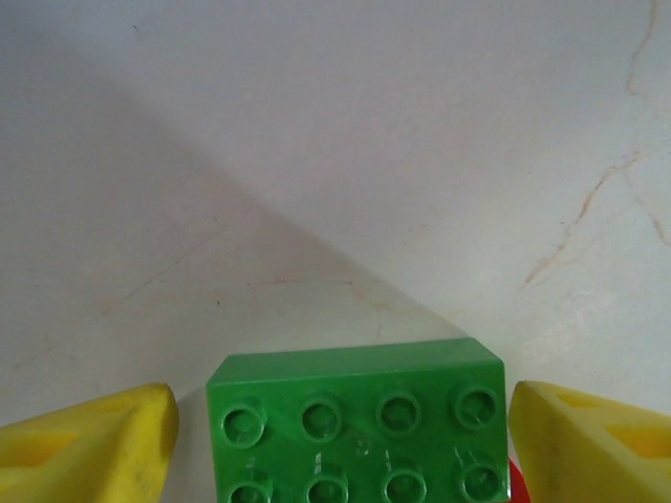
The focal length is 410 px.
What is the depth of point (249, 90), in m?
0.101
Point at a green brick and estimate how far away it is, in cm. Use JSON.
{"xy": [396, 423], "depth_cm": 8.5}
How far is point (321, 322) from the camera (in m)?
0.104
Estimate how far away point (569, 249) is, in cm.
10.4
